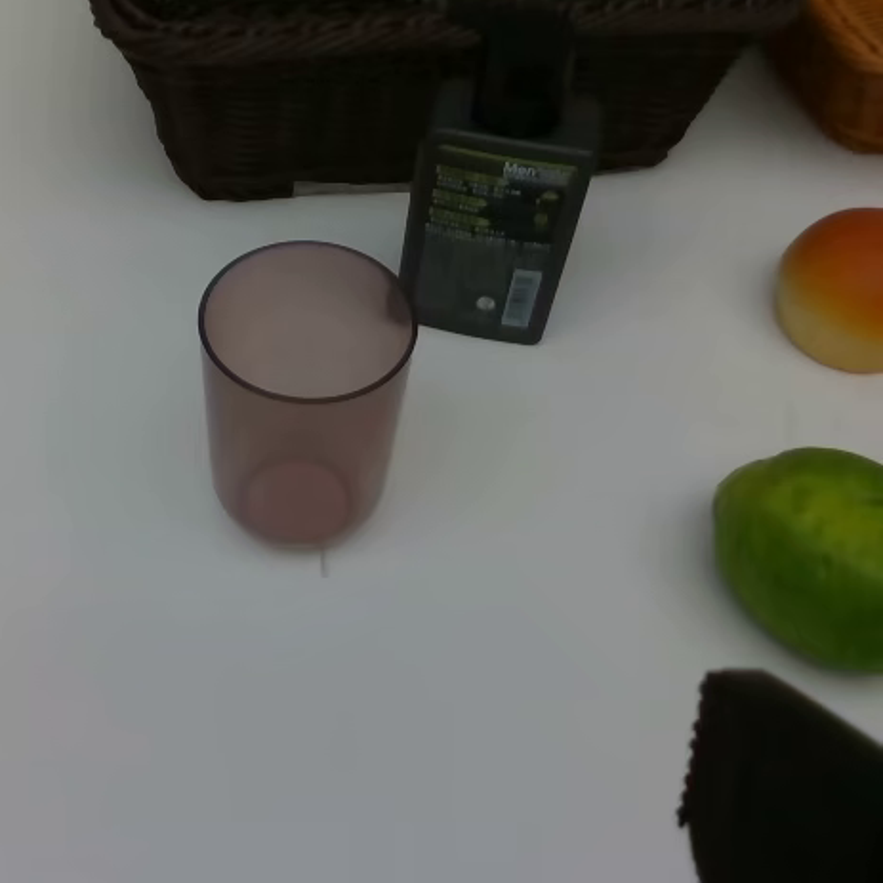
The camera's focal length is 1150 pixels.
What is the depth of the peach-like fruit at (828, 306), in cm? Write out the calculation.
Physical size ≈ 6.2 cm
Endpoints: (828, 216), (828, 367)
Size in the image = 367 − 216 = 151 px
Depth = focal length × physical size / size in the image = 1150 × 6.2 / 151 = 47.2 cm
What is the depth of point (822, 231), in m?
0.477
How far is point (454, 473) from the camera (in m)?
0.445
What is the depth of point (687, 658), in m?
0.401
